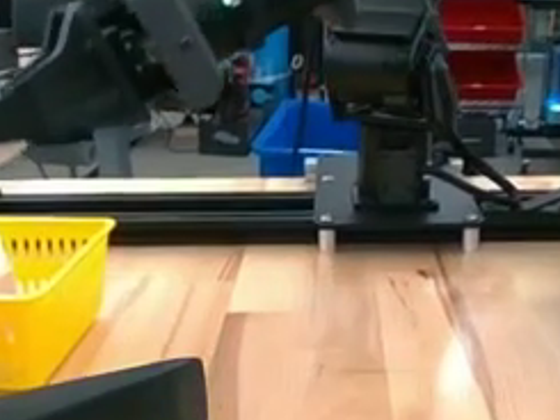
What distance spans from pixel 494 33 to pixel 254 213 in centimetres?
346.2

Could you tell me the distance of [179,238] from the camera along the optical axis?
1.903ft

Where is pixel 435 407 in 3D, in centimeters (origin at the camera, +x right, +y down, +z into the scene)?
(7.5, 9.5, 34.3)

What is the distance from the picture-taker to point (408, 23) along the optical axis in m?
0.50

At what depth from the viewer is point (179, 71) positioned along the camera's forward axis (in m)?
0.33

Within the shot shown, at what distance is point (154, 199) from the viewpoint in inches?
24.69

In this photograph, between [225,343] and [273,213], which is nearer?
[225,343]

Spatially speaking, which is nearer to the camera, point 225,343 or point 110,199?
point 225,343

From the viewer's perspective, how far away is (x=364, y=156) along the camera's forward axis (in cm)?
55.5

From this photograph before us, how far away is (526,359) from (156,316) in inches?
8.68

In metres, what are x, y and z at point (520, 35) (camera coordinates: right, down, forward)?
(1.223, -0.889, 3.697)

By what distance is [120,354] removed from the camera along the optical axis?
1.356 ft

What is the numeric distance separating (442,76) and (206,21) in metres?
0.21

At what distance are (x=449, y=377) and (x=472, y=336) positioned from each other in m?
0.05

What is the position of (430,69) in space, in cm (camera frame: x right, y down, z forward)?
(10.7, -9.8, 51.7)

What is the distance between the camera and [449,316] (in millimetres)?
434

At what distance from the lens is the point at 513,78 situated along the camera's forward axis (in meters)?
3.78

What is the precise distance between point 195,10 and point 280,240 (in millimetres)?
228

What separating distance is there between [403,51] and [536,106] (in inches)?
136.87

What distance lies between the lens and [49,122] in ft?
1.18
